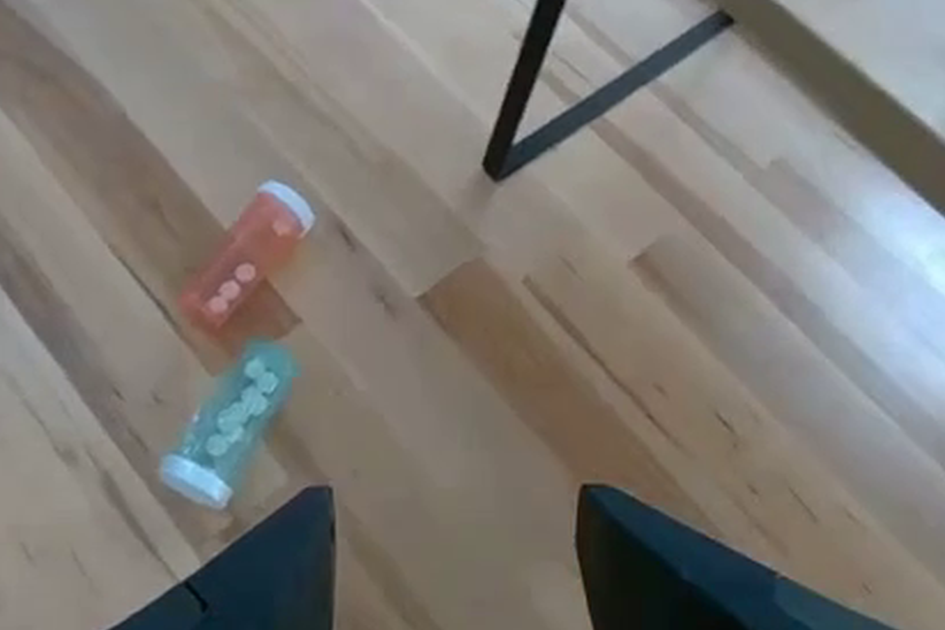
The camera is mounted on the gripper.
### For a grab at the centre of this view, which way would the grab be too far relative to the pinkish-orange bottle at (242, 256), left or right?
right

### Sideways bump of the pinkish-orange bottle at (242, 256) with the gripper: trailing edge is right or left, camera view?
right

